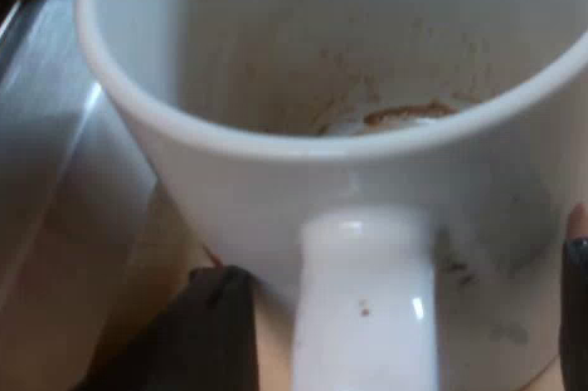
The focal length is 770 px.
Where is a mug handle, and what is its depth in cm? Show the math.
Pixel: (365, 331)
Edges: (297, 315), (435, 315)
Size in the image = 435 − 297 = 138 px
True size ≈ 1.6 cm
Distance = focal length × true size ÷ size in the image = 770 × 1.6 ÷ 138 = 8.9 cm
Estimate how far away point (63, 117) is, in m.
0.155
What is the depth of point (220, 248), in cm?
11.5
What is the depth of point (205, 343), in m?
0.098
